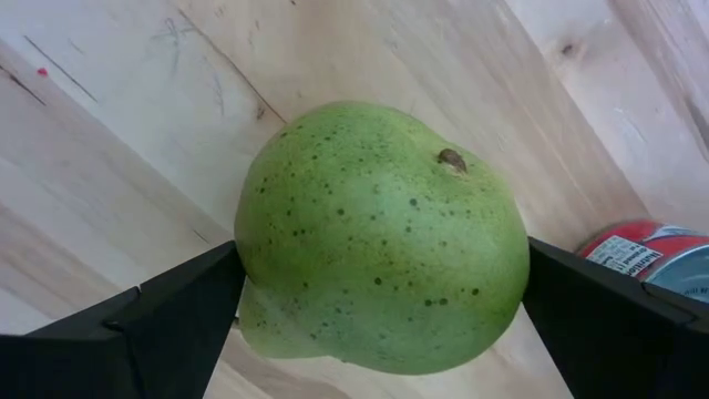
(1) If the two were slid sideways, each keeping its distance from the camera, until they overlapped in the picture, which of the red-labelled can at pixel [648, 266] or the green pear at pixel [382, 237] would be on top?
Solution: the green pear
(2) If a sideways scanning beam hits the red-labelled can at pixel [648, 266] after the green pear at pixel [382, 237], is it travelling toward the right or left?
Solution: right
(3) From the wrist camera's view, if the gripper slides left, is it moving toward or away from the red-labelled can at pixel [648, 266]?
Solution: away from
